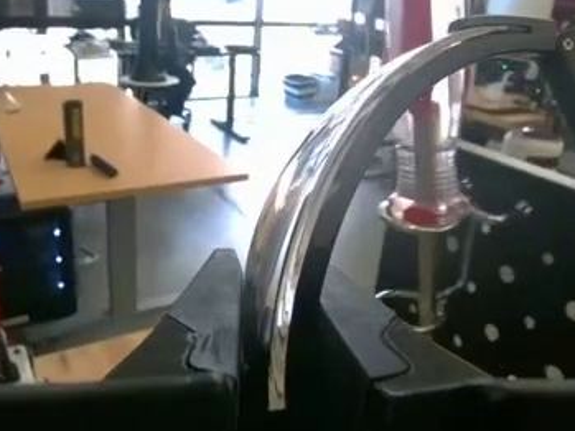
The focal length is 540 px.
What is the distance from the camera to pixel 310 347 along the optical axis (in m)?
0.087

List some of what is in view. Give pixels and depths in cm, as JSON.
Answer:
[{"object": "silvery shaft", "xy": [275, 285], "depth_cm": 8.5}]

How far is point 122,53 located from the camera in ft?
11.490

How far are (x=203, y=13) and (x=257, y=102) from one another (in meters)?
0.919

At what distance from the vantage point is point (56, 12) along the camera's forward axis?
11.996 feet

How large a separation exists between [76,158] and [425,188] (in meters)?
1.751

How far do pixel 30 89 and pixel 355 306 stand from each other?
2.986m

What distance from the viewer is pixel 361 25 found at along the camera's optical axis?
404.9cm

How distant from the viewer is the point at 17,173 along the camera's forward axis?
5.363ft

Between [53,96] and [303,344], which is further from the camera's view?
[53,96]

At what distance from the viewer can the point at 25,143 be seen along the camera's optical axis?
1906 mm

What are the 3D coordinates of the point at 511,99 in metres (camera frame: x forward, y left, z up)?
(3.265, -1.317, 0.691)

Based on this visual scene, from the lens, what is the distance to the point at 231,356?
0.217ft

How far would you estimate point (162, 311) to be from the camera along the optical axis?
2242mm

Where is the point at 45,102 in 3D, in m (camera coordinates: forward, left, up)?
(2.437, 1.159, 0.539)

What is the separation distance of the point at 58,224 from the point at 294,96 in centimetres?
325.0

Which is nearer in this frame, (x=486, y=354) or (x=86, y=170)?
(x=486, y=354)

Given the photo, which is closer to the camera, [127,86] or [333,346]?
[333,346]
